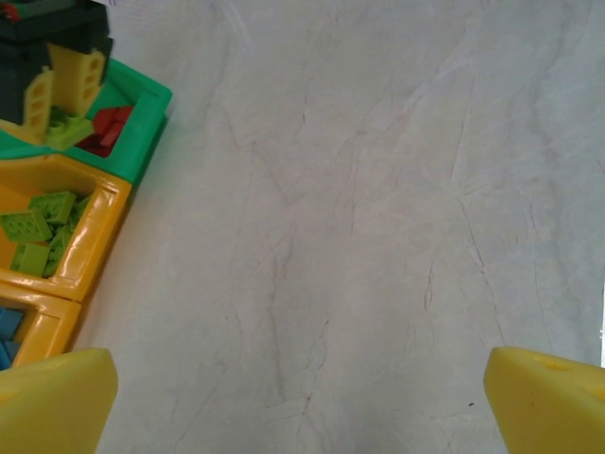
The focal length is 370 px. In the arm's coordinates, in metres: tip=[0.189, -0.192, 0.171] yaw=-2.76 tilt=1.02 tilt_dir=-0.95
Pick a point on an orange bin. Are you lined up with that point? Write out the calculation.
Orange bin: pixel (25, 179)
Where the gripper would land, going straight down: (395, 409)
Error right in the image ~ -0.335 m
Error up in the image ~ 0.218 m
Image right, in the arm's axes = (cos(yaw), sin(yaw)) = (cos(-2.76), sin(-2.76)) = (-0.928, -0.372)
Image up, in the arm's axes = (-sin(yaw), cos(yaw)) = (0.372, -0.928)
Move = error right * image right + error up * image up = -0.335 * (-0.928, -0.372) + 0.218 * (0.372, -0.928) = (0.392, -0.078) m
New position = tip + move = (0.189, -0.192) + (0.392, -0.078) = (0.581, -0.270) m
Distance to move = sqrt(0.392**2 + (-0.078)**2) = 0.400 m
Lined up (within 0.02 m)? 0.400 >= 0.02, so no
